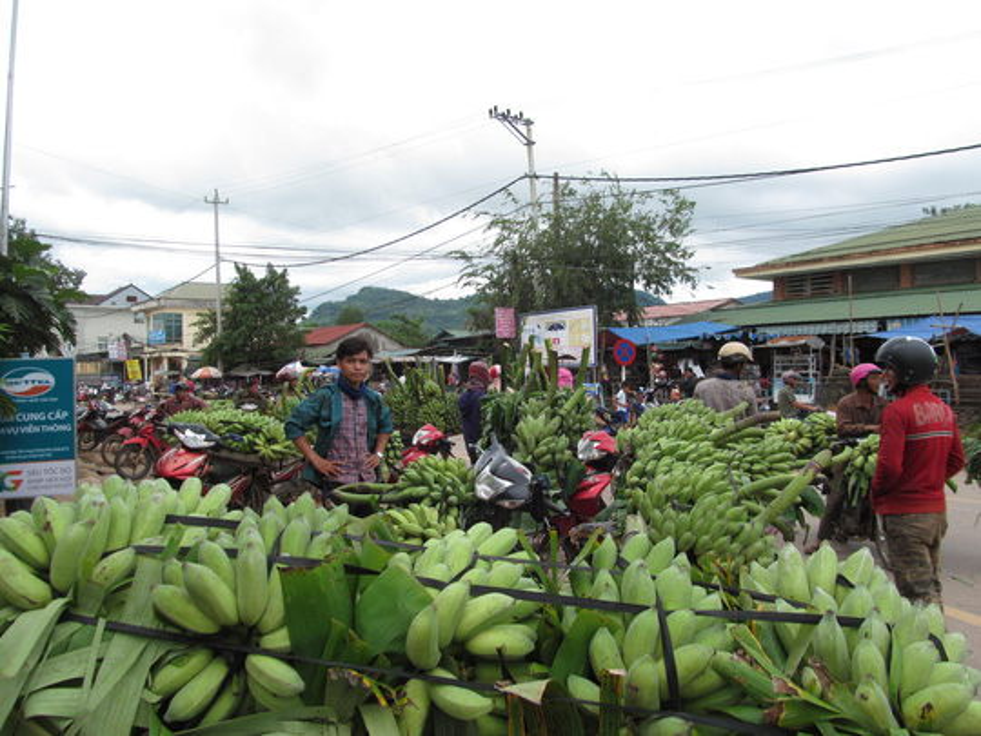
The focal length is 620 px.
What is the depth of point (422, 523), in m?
2.553
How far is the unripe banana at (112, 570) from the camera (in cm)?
139.1
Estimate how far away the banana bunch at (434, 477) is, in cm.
287.5
